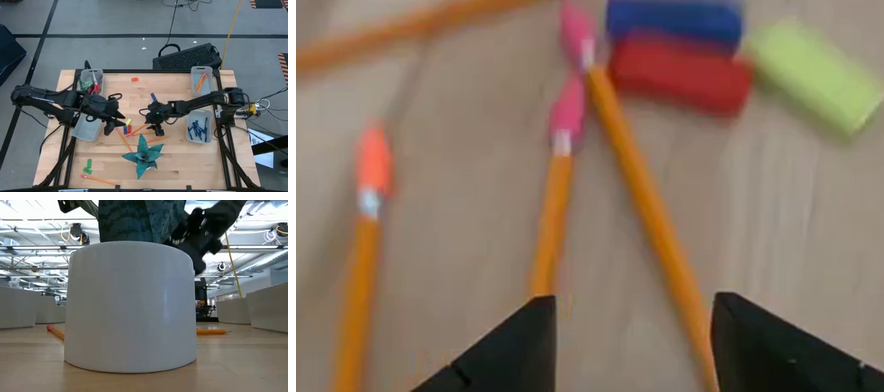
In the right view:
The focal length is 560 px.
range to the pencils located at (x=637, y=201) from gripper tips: 0.069 metres.
